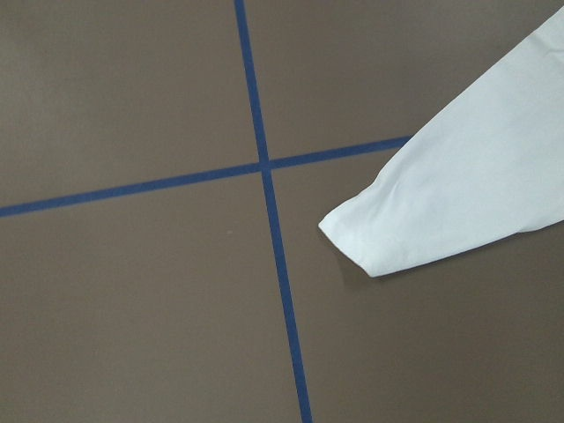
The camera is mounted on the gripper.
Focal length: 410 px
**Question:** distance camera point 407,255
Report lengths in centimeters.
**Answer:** 39.9 centimeters.

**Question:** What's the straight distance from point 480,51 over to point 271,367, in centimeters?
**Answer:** 38.8 centimeters.

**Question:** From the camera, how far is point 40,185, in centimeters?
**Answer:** 42.1 centimeters.

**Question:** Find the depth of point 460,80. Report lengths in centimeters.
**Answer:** 42.4 centimeters.

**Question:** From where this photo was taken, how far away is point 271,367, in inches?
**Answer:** 15.7 inches.

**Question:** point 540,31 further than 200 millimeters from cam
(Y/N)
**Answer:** Y.

